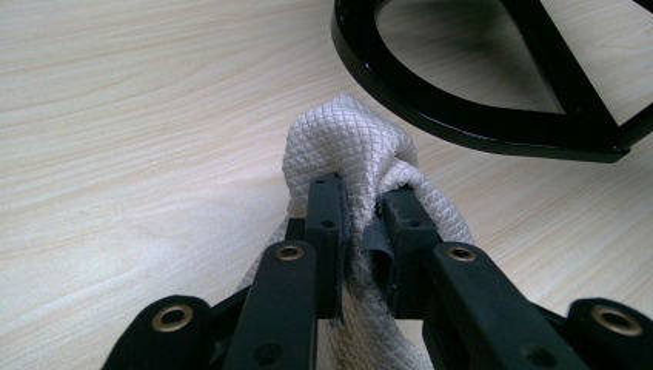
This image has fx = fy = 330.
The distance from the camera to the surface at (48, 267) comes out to 17 cm.
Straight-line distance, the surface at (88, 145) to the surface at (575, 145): 34 cm.
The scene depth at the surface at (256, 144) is 23 cm.
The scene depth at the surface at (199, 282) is 18 cm.
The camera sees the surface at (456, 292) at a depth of 6 cm.
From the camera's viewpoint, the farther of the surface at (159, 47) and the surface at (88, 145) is the surface at (159, 47).
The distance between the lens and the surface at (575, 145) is 25 cm.
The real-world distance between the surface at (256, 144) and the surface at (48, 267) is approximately 13 cm.
